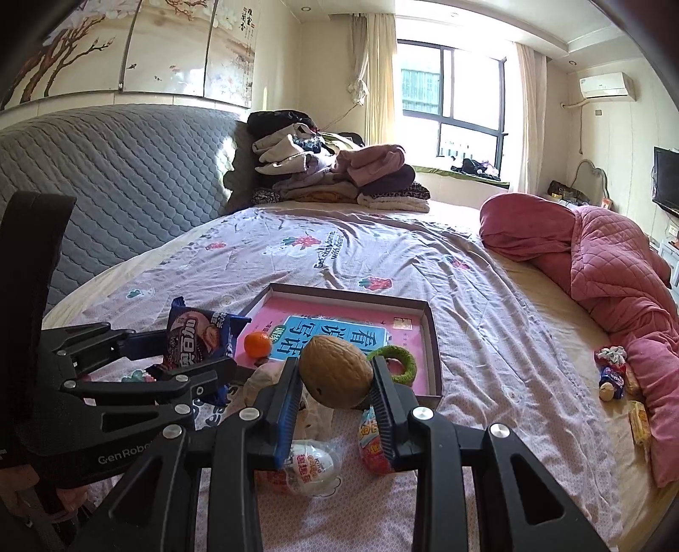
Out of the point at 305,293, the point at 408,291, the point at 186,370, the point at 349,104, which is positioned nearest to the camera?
the point at 186,370

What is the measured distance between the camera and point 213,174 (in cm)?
104.6

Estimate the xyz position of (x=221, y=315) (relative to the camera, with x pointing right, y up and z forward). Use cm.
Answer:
(-7.7, -1.2, 16.2)

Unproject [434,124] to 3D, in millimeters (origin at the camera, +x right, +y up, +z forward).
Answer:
(1287, 2285, 2717)

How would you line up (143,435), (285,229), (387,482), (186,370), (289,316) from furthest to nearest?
(285,229), (289,316), (387,482), (186,370), (143,435)

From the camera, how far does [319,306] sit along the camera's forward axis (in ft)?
1.570

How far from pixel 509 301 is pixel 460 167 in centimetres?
283.1

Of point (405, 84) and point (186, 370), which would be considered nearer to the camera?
point (186, 370)

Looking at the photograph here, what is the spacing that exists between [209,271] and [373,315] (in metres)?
0.410

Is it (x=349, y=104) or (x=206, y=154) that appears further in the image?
(x=349, y=104)

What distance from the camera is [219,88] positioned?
44.28 inches

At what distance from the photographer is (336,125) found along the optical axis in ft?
7.789

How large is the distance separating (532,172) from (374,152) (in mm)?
2192

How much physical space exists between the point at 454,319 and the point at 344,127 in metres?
2.679

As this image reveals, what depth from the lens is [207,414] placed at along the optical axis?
25.8 cm

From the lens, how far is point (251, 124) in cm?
127.3

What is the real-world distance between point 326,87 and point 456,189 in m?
1.853

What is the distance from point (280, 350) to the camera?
1.214ft

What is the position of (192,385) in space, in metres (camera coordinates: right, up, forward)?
(-0.076, -0.047, 0.117)

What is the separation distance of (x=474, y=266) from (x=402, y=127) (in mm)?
2430

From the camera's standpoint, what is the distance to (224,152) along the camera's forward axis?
3.614 feet

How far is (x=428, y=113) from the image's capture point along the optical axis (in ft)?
8.731

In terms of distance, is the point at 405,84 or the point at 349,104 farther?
the point at 405,84
